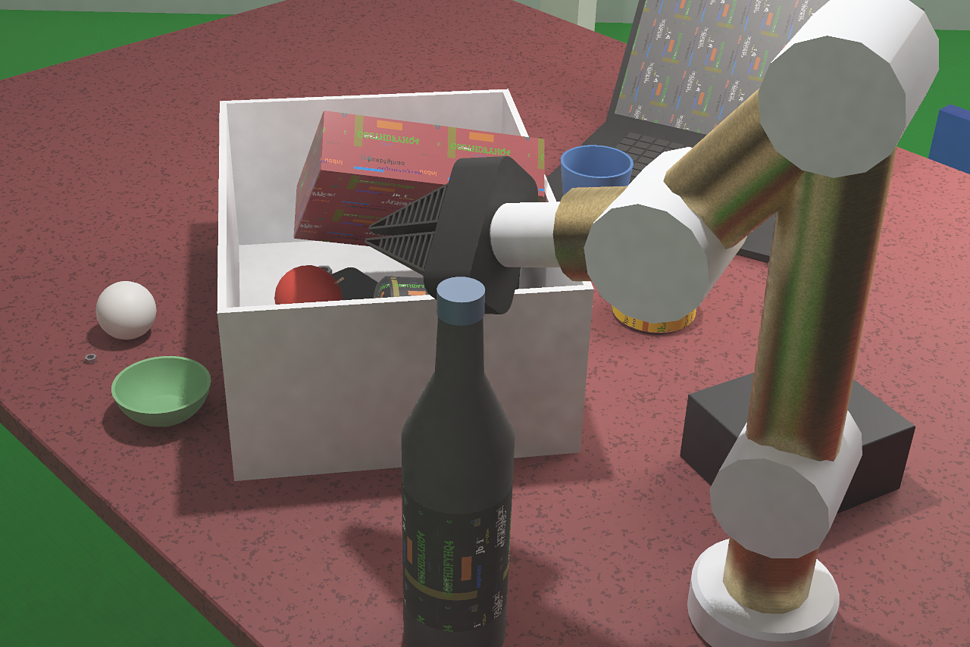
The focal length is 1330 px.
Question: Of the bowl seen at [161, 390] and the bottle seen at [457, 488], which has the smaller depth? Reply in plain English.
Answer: It looks like the bottle is nearer.

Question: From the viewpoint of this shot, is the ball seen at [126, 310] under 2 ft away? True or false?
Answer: false

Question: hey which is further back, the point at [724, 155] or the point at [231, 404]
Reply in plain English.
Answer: It's the point at [231, 404].

